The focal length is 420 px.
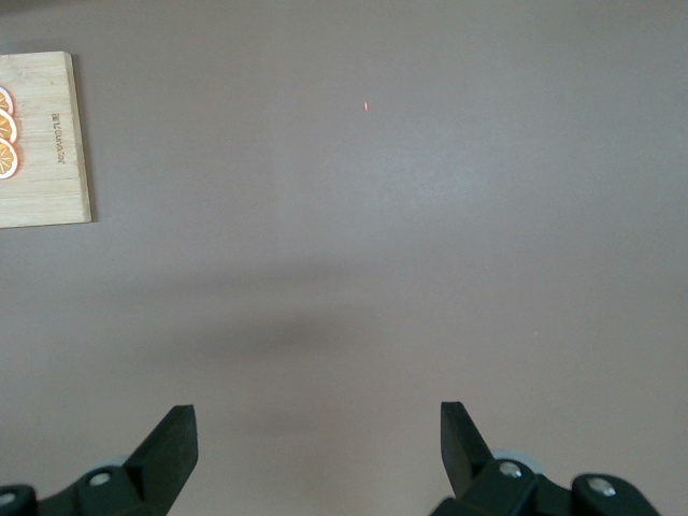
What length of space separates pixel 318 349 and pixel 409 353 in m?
0.135

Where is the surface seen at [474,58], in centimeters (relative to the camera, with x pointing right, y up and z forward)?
(17.7, 27.8, 57.2)

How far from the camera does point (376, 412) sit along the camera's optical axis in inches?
24.93

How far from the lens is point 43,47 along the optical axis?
0.586 meters

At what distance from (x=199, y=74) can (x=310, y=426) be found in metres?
0.543

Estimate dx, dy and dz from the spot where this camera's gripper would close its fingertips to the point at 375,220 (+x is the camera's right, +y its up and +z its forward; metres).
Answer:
(0.053, 0.116, 0.437)

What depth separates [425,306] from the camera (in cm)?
61.3

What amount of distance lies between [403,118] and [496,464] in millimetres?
541

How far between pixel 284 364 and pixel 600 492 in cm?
56.7

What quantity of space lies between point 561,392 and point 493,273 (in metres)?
0.212

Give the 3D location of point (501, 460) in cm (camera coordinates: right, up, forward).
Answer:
(4.1, -5.4, 11.0)

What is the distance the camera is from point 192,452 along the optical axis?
0.149m

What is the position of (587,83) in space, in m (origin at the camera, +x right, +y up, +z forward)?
(0.334, 0.245, 0.571)

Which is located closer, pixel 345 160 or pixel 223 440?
pixel 345 160

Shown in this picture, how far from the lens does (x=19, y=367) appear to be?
0.641 meters

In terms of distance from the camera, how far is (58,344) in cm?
63.5

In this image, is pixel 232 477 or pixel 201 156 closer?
pixel 201 156

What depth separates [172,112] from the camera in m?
0.591

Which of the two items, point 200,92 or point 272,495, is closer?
point 200,92

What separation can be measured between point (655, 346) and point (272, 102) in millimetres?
662

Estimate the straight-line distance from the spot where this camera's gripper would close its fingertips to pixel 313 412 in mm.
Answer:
505

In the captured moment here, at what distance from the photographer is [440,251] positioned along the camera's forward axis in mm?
603

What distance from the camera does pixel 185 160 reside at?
598mm

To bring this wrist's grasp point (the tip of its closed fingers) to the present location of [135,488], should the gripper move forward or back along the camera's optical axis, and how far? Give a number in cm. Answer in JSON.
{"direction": "back", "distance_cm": 5.4}

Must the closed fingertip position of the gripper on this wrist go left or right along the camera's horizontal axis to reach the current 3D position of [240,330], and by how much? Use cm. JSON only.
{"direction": "left", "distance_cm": 14.9}
